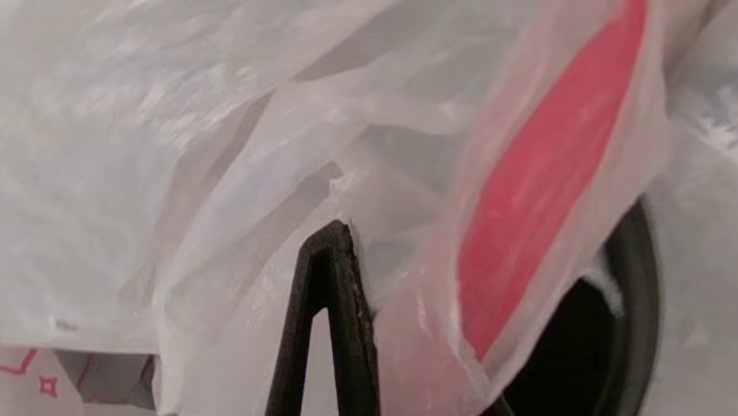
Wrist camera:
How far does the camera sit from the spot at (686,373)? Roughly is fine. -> ~0.43 m
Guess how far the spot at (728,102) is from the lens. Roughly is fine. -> ~0.40 m
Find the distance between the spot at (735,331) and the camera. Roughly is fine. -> ~0.42 m
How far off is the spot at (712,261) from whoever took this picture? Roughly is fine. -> ~0.42 m
